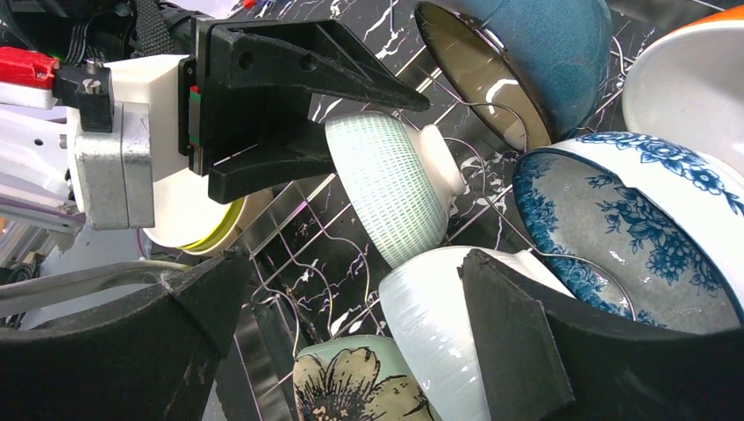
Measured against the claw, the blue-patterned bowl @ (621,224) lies right.
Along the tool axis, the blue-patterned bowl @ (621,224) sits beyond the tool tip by 4.6 cm.
